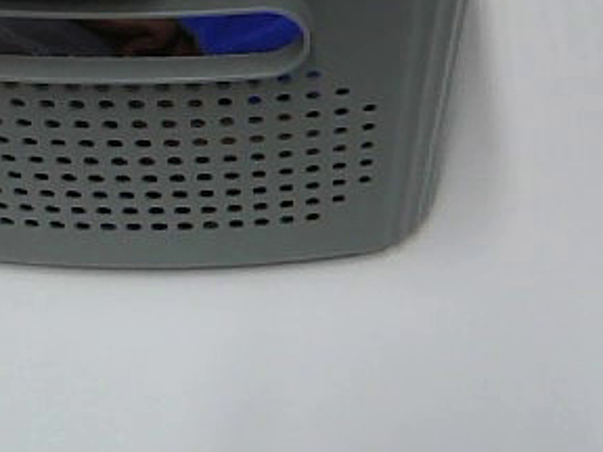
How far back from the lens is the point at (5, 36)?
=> about 410 millimeters
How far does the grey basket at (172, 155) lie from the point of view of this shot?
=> about 379 millimeters
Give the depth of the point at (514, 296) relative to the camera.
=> about 440 millimeters
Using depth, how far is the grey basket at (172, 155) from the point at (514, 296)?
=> about 160 millimeters
